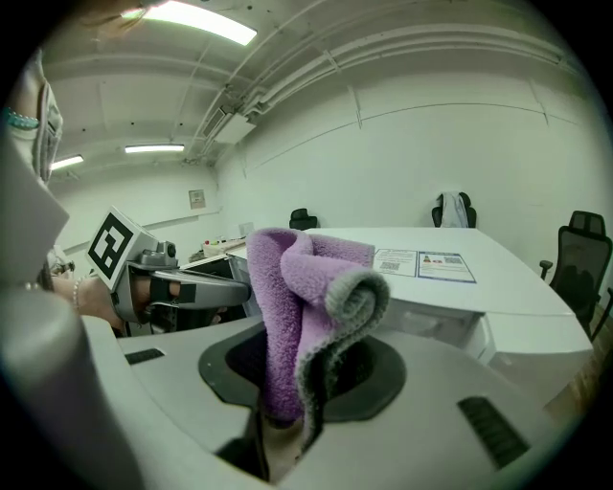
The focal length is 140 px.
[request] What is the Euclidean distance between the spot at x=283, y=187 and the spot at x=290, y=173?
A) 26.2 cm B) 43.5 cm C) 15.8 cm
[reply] A
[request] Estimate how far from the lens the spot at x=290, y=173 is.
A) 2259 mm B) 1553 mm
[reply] A
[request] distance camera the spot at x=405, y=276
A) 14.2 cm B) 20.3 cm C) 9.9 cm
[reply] C
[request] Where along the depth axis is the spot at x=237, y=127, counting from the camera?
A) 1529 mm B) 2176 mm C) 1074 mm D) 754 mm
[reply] B
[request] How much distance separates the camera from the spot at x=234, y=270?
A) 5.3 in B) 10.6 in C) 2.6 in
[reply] B
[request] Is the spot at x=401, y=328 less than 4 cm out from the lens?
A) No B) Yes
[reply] A
